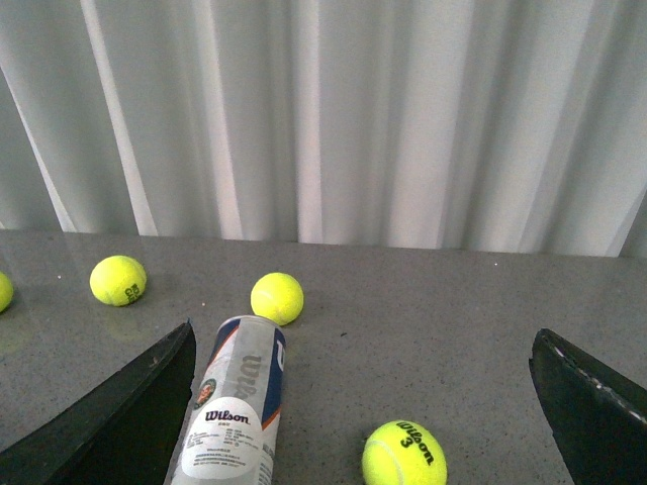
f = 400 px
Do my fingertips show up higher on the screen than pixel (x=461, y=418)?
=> Yes.
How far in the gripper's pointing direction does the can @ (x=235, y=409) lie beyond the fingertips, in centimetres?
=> 13.6 cm or so.
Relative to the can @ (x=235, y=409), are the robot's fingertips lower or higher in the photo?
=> In the photo, the robot's fingertips appear higher than the can @ (x=235, y=409).
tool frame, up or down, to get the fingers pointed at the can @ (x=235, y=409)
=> You'd move down.
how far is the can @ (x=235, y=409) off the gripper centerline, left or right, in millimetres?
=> Looks like 79 mm left.
